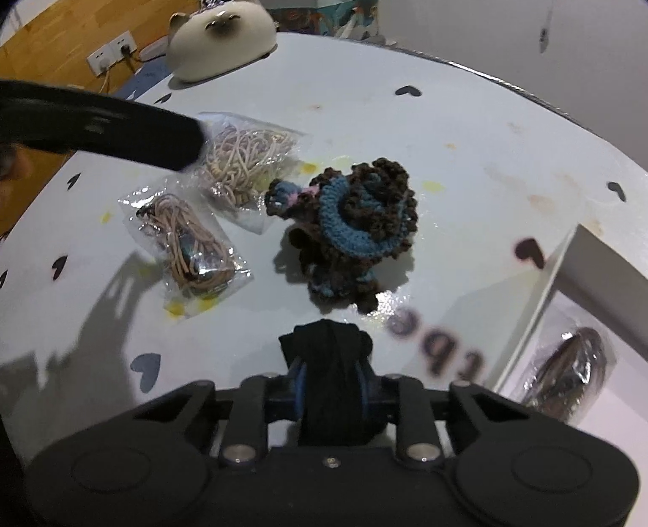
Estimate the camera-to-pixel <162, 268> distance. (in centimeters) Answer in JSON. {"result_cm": 23.1}
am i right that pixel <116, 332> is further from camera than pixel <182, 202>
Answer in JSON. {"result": false}
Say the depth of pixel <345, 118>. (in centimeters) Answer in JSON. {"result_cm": 29.5}
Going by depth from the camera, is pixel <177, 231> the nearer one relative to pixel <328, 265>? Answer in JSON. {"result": false}
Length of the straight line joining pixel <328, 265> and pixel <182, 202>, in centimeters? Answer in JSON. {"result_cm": 15.1}
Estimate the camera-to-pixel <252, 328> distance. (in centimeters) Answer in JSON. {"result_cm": 19.7}
